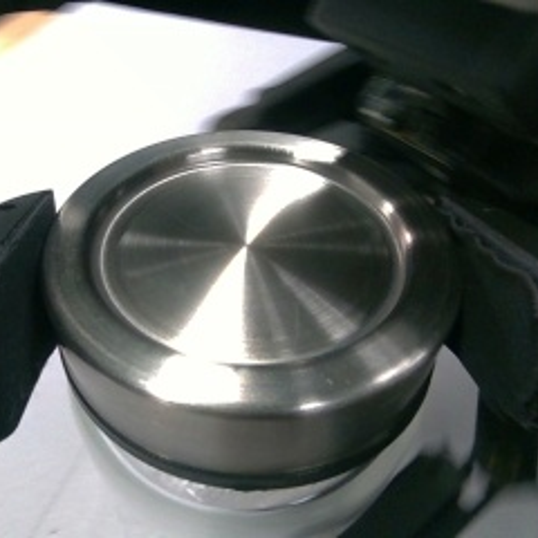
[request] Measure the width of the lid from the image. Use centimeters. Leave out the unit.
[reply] 6.8
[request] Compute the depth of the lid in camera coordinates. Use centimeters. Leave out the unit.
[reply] 8.7
